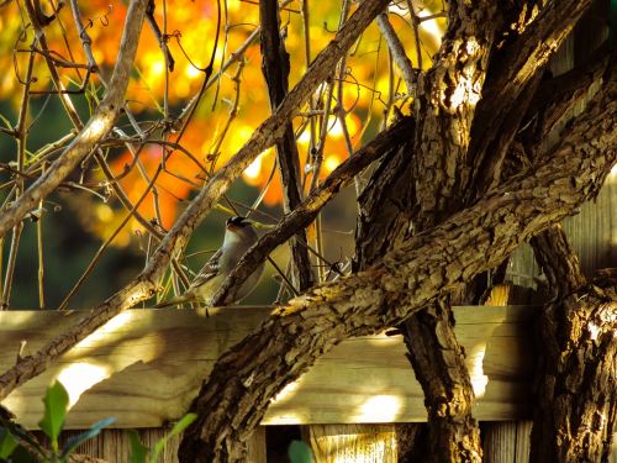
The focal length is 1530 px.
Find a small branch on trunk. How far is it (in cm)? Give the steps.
Location: (399, 53)
Opposite edges: (380, 15), (415, 94)
Apparent span = sqrt((415 - 380)**2 + (94 - 15)**2) = 86 px
Physical span ~ 11.5 cm
Depth = focal length * physical span / apparent span = 1530 * 11.5 / 86 = 204.6 cm
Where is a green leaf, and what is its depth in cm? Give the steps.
Location: (54, 412)
Opposite edges: (53, 451), (57, 380)
Apparent span = sqrt((57 - 53)**2 + (451 - 380)**2) = 71 px
Physical span ~ 5.9 cm
Depth = focal length * physical span / apparent span = 1530 * 5.9 / 71 = 127.1 cm
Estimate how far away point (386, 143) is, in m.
1.84
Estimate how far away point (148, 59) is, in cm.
303.7
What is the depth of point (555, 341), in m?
1.85
